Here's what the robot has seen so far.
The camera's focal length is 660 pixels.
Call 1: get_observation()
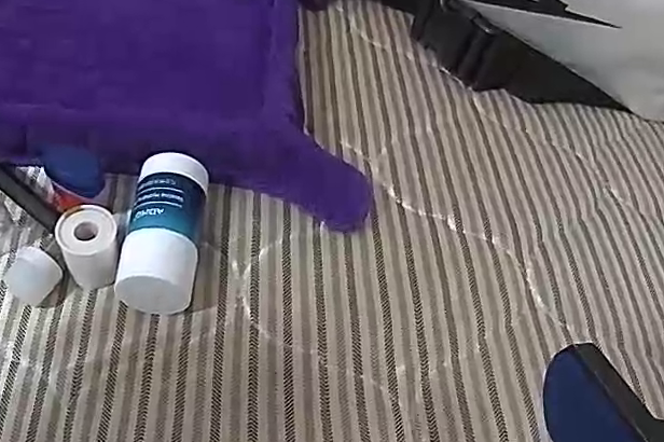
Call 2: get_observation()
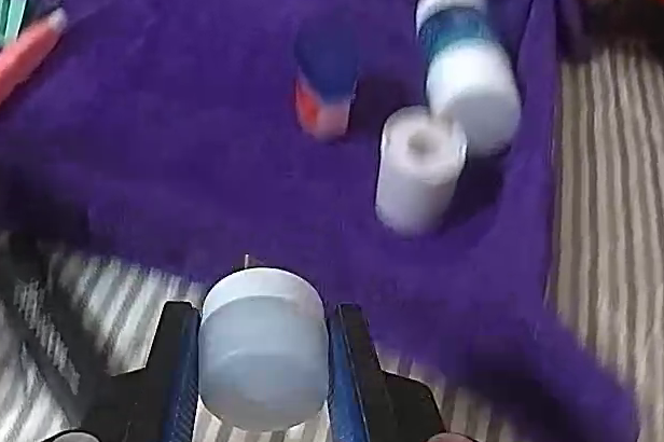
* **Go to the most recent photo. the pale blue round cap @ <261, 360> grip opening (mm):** 21
